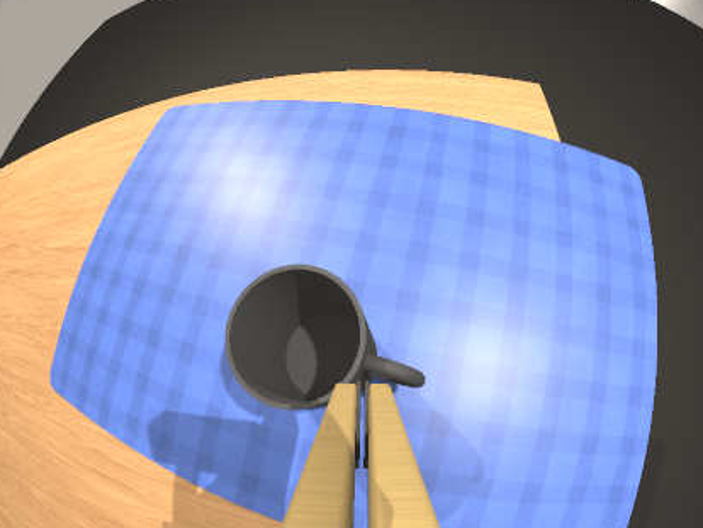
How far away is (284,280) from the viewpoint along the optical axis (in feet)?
0.648

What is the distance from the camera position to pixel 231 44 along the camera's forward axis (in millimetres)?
1877

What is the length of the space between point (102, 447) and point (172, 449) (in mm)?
110

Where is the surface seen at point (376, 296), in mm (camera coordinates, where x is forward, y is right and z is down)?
(282, 21, 27)

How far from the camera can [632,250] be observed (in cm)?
26.4

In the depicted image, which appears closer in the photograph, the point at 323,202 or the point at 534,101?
the point at 323,202

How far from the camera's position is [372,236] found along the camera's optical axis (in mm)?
303

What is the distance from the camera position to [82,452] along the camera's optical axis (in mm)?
256

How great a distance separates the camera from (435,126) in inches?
13.69

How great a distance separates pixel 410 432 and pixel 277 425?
10.9 centimetres

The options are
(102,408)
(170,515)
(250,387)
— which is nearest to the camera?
(250,387)

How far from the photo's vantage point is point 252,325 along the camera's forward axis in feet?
0.665

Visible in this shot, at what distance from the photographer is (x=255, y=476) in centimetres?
23.4

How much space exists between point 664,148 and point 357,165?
197.3cm

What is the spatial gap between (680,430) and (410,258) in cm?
140.9

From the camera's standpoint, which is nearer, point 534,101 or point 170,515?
point 170,515

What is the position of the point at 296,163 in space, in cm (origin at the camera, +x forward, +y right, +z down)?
(34.9, -6.0, -10.9)
